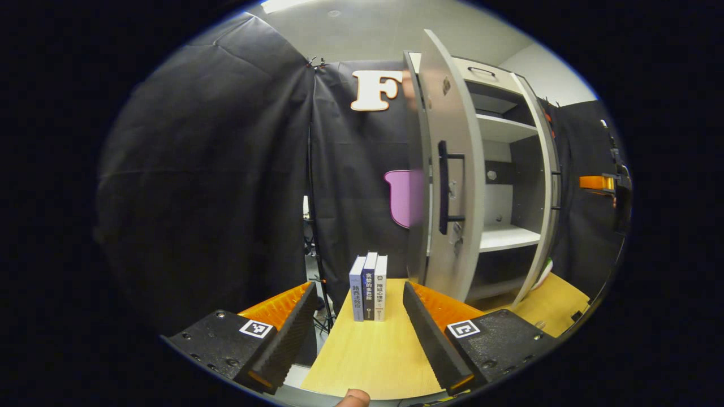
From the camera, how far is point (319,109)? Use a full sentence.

As far as I can tell, point (319,109) is 28.3 in from the camera.

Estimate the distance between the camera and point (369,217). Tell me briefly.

The camera sees point (369,217) at a depth of 31.4 in.

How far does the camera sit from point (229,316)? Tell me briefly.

The distance from the camera to point (229,316) is 2.4 in.

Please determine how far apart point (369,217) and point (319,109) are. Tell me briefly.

Straight-line distance, point (369,217) to point (319,109): 24.5 in.

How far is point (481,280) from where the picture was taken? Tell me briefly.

The camera sees point (481,280) at a depth of 20.1 in.

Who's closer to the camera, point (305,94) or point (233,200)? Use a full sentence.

In this photo, of point (305,94) and point (233,200), the one closer to the camera is point (233,200).

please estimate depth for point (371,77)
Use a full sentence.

In this image, the depth of point (371,77) is roughly 26.4 in.

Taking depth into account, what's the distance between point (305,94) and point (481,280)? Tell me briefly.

The distance of point (305,94) from point (481,280) is about 45.0 in.

